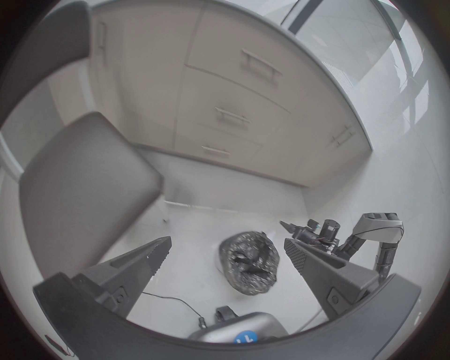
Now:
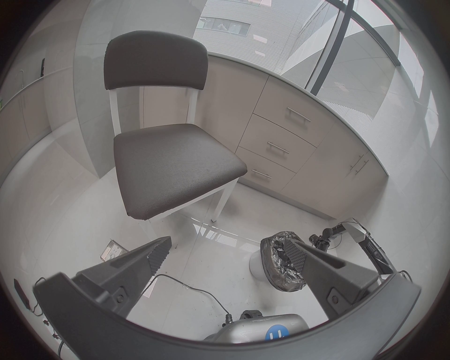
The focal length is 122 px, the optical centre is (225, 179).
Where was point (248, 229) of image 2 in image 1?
[208, 219]
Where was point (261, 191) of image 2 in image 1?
[222, 165]
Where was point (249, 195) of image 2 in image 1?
[207, 174]
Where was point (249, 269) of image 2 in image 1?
[215, 265]
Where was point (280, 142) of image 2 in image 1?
[236, 106]
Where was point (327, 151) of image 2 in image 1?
[305, 117]
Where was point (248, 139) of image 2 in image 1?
[187, 107]
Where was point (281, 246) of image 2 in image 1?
[241, 253]
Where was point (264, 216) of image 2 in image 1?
[226, 198]
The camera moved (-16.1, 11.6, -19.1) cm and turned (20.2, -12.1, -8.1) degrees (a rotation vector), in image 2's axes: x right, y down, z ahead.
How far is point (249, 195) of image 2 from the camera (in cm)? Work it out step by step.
Match in image 1: (207, 174)
Lens distortion: small
With the camera's turn undone = (207, 174) rotated by (-20.2, 12.1, 8.1) degrees = (231, 217)
Disparity in y = 217 − 195 = 22 px
Pixels from centre = 217 − 179 = 38 px
Depth = (focal length × move down − pixels from centre × move ahead) / disparity = (122 × 11.6 − 38 × (-19.1)) / 22 = (1415.2 − (-725.8)) / 22 = 2141 / 22 = 97.3 cm
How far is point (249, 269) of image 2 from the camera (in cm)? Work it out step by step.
Match in image 1: (215, 265)
Lens distortion: too large to triangulate
Depth by eye ≈ 56.5 cm
